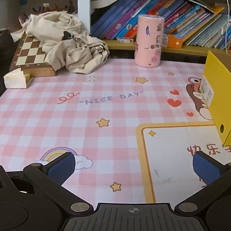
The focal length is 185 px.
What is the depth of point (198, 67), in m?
0.63
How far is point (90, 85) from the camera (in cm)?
47.3
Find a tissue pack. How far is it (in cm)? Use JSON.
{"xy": [16, 79], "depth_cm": 42.9}
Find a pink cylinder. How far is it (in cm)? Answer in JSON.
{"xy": [149, 41], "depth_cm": 53.2}
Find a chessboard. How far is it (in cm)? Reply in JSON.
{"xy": [32, 54], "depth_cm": 47.7}
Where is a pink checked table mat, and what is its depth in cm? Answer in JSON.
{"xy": [84, 116], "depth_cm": 37.4}
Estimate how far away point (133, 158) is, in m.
0.30
